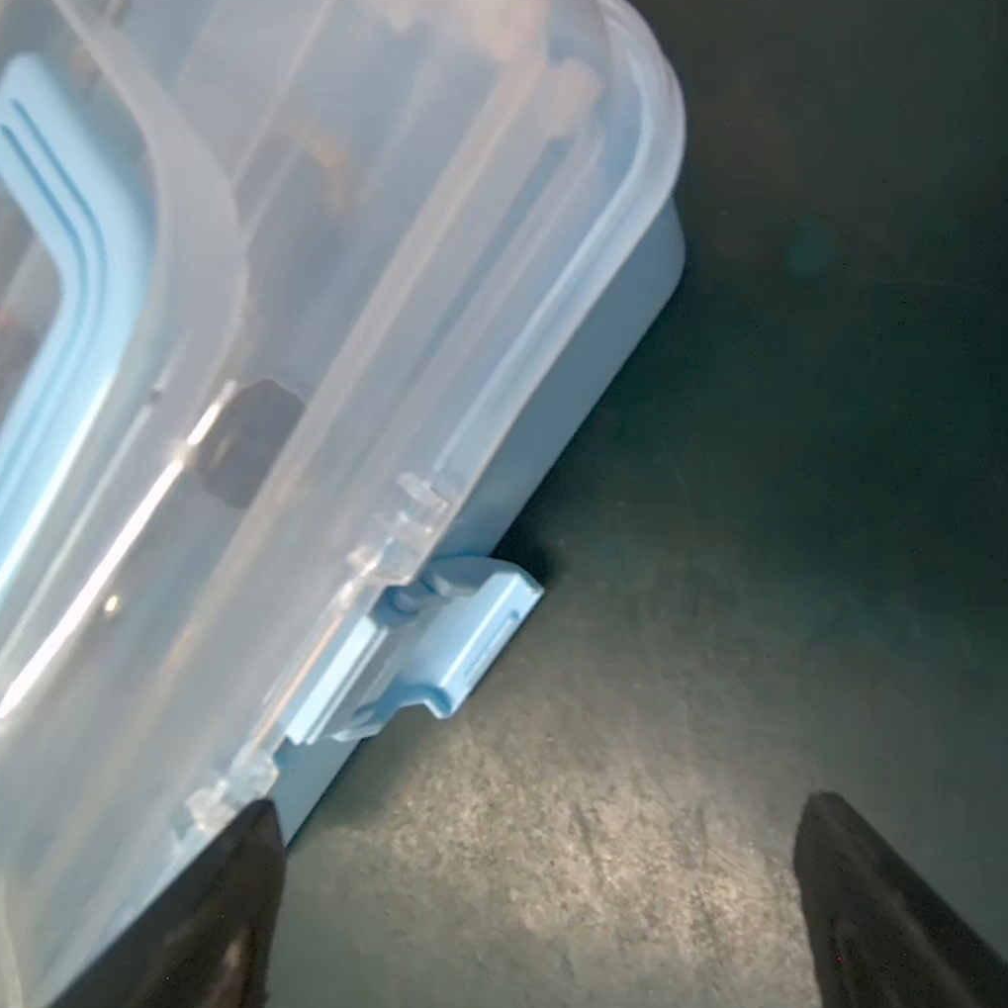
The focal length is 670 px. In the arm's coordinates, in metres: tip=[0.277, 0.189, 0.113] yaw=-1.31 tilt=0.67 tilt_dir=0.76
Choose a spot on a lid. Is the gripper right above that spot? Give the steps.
Lid: at (190, 193)
Spot straight below the gripper: (644, 702)
Offset right in the image ≈ -0.045 m
Offset up in the image ≈ 0.090 m
Image right, in the arm's axes = (cos(yaw), sin(yaw)) = (cos(-1.31), sin(-1.31)) = (0.258, -0.966)
Image up, in the arm's axes = (-sin(yaw), cos(yaw)) = (0.966, 0.258)
Move = offset right × image right + offset up × image up = -0.045 × (0.258, -0.966) + 0.090 × (0.966, 0.258) = (0.075, 0.067) m
Target = tip + move = (0.277, 0.189) + (0.075, 0.067) = (0.352, 0.256) m
Distance to move = √(0.075² + 0.067²) = 0.101 m
Lined up (within 0.02 m)? 0.101 ≥ 0.02, so no
